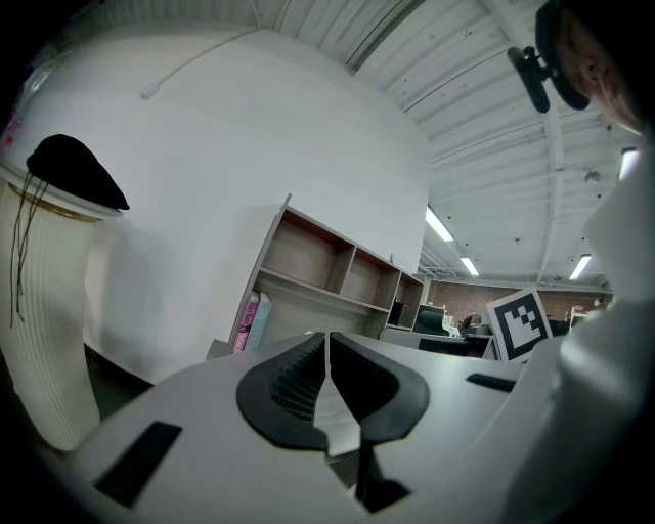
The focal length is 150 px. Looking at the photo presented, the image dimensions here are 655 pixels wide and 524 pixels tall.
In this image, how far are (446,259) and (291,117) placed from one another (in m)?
4.603

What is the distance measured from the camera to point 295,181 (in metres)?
0.637

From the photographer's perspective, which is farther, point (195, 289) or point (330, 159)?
point (330, 159)

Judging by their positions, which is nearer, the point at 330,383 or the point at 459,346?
the point at 459,346

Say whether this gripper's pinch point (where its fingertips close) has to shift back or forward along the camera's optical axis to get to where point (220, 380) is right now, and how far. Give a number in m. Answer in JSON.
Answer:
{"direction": "back", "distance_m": 0.063}

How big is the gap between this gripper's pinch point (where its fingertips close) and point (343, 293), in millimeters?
645

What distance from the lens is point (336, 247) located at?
0.718 meters

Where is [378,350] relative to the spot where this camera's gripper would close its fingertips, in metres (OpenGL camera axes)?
(0.021, 0.002, 0.033)

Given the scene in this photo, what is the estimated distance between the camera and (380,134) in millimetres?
889

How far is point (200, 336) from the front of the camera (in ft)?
1.518

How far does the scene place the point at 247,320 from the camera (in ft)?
1.331

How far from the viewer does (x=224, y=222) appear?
51.9 cm

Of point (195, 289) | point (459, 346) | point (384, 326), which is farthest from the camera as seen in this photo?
point (384, 326)

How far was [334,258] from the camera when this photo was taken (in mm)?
718

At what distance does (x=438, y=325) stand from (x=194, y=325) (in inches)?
80.75

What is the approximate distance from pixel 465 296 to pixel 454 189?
3658 mm

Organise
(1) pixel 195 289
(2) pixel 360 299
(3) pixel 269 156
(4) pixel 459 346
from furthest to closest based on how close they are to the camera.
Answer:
(2) pixel 360 299 → (3) pixel 269 156 → (1) pixel 195 289 → (4) pixel 459 346

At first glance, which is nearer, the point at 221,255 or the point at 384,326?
the point at 221,255

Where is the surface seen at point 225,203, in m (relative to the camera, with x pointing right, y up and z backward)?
(-0.389, 0.218, -0.518)

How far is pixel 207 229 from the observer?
49.0 cm

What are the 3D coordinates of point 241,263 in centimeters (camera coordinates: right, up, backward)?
(-32.4, -1.5, -54.4)

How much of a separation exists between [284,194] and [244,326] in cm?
52.3

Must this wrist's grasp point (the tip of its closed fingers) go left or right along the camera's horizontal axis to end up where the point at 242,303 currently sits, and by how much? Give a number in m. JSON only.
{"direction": "left", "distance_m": 0.325}

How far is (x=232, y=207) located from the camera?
53.0 centimetres

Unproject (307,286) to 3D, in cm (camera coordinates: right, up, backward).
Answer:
(-6.4, -9.1, -52.0)

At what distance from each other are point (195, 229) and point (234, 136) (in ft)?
1.443

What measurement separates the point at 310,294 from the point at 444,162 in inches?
86.80
